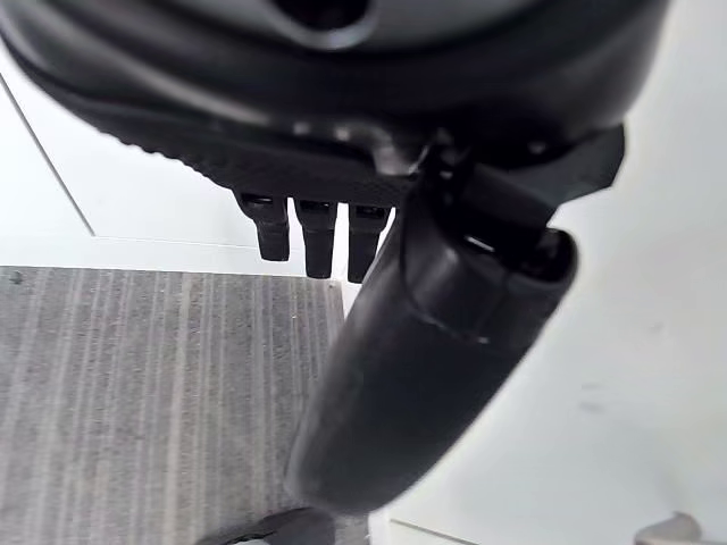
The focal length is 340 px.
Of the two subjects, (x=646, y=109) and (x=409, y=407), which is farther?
(x=646, y=109)

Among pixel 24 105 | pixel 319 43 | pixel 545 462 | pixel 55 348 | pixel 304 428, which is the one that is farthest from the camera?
pixel 55 348

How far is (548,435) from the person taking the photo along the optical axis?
0.20 metres

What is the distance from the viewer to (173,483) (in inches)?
20.62

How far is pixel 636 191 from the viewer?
0.14 metres

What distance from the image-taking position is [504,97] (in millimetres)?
48

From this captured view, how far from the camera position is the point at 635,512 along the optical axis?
150 millimetres

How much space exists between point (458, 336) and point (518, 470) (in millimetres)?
225

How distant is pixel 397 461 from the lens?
7.6 centimetres

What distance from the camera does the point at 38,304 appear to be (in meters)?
0.57

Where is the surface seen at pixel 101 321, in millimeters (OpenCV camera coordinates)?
(-471, 62, 587)

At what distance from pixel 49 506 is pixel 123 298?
12.63 inches

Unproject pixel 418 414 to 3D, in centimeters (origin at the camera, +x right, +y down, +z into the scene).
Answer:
(0.8, 2.5, 6.7)

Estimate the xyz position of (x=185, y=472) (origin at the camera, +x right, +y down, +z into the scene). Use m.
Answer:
(-0.298, 0.289, 0.533)

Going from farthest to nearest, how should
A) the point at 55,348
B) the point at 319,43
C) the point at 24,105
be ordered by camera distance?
the point at 55,348
the point at 24,105
the point at 319,43

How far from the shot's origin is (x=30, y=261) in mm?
586

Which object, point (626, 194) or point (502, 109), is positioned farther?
point (626, 194)

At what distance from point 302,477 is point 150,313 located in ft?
2.15

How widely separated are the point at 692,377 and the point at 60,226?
29.05 inches

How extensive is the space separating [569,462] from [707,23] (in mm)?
200

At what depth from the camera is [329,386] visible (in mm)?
76

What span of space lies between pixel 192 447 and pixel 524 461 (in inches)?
20.75
